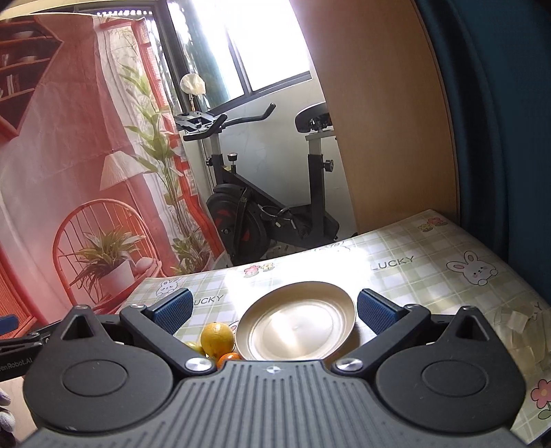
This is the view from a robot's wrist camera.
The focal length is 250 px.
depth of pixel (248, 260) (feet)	5
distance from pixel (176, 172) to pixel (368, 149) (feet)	3
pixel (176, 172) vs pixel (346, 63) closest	pixel (346, 63)
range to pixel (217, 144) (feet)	4
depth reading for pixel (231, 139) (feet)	5
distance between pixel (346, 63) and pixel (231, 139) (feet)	4
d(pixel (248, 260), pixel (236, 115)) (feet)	3
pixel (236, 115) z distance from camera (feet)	5
